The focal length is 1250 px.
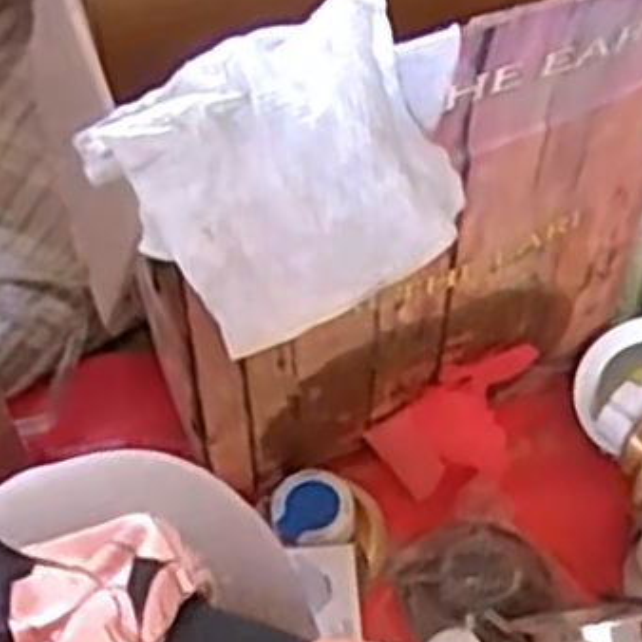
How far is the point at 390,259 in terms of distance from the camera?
508mm

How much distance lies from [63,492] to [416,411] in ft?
1.520

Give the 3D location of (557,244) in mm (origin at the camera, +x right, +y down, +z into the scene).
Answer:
(145, -47, 754)

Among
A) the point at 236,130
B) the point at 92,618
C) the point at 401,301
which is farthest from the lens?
the point at 401,301

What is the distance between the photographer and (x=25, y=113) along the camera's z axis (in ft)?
3.514

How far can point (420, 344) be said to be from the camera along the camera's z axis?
2.549 feet

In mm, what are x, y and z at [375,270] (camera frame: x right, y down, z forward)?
(22, -21, 510)

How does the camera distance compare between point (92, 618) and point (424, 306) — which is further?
point (424, 306)

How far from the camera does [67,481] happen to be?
0.414m

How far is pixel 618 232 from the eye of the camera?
79.8cm

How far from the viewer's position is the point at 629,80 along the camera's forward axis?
63.7cm

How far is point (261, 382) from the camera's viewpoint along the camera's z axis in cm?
76.4

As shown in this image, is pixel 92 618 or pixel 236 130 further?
pixel 236 130

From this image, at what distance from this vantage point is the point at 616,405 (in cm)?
85.2

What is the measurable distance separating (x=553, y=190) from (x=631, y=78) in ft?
0.295

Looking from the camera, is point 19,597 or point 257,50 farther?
point 257,50

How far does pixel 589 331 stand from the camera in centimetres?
88.3

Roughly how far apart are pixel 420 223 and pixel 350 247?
0.031m

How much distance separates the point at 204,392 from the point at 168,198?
10.96 inches

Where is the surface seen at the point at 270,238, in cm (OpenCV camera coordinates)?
(-2.0, -3.4, 51.1)

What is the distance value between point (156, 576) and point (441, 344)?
50.9 centimetres

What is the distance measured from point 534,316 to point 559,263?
0.205 ft

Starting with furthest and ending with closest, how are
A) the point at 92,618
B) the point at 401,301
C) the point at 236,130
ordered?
1. the point at 401,301
2. the point at 236,130
3. the point at 92,618
